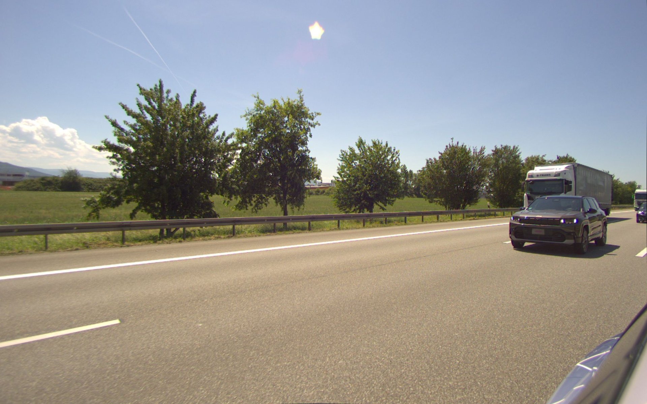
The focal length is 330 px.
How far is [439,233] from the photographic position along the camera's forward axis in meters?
14.4

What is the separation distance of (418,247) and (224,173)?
43.9ft

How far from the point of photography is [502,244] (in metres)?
10.9

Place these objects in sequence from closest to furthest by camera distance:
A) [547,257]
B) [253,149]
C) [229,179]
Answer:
[547,257] < [229,179] < [253,149]

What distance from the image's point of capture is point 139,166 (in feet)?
46.5

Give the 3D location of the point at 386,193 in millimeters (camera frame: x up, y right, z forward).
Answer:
(380, 5589, 27769)

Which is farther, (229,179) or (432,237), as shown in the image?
(229,179)

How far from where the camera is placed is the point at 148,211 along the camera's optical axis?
1554cm

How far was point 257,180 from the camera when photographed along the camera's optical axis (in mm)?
19055

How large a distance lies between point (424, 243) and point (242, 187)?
11983mm

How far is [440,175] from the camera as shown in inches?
1268

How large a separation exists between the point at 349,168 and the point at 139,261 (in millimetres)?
19365

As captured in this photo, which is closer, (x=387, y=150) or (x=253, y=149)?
(x=253, y=149)

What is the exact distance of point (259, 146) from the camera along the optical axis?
19.0m

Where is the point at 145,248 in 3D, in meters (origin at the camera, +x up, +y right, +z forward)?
(-1.42, -5.07, 9.75)

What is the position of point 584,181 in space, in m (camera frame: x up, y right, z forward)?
(1.13, 19.27, 24.28)

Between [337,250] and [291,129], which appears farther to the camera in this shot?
[291,129]

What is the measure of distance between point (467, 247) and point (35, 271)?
10.9 m

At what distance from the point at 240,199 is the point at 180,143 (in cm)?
620

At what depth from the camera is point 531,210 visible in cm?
1013

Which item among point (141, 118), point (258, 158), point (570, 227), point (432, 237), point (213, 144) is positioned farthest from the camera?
point (258, 158)

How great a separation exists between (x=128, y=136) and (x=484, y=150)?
3301 centimetres

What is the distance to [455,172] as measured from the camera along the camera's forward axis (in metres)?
32.1
